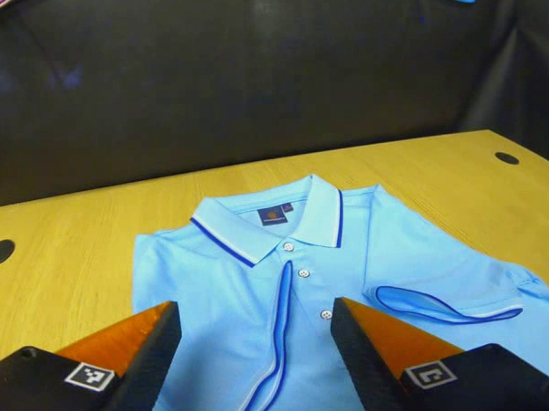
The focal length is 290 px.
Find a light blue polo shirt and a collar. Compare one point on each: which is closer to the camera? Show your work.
Light blue polo shirt: pixel (259, 284), depth ≈ 22.2 cm
Collar: pixel (239, 236), depth ≈ 27.1 cm
Compare the depths: 22.2 < 27.1
Answer: light blue polo shirt
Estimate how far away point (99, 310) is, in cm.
19.6
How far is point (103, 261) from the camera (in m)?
0.25
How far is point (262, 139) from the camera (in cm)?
40.4
